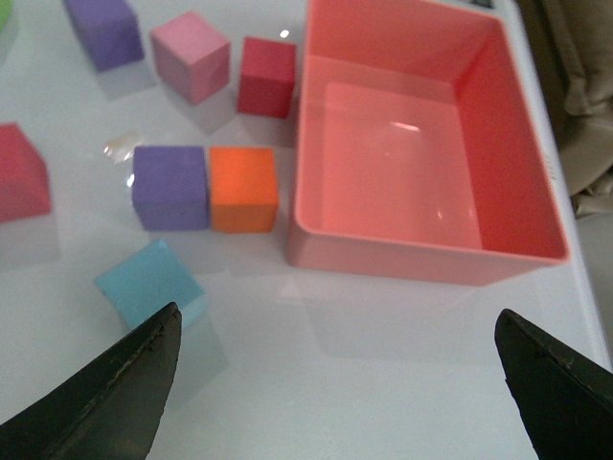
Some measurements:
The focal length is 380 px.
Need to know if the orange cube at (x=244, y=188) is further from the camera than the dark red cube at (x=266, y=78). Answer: no
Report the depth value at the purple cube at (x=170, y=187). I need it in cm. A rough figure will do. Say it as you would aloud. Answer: thirty-one centimetres
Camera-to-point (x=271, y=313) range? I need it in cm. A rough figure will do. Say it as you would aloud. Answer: thirty-five centimetres
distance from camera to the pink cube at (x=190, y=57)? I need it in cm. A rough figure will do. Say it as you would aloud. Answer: thirty-eight centimetres
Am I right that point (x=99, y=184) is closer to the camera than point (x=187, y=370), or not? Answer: no
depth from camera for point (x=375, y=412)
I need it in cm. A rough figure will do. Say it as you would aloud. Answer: thirty-three centimetres
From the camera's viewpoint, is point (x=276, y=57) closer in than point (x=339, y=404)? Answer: no
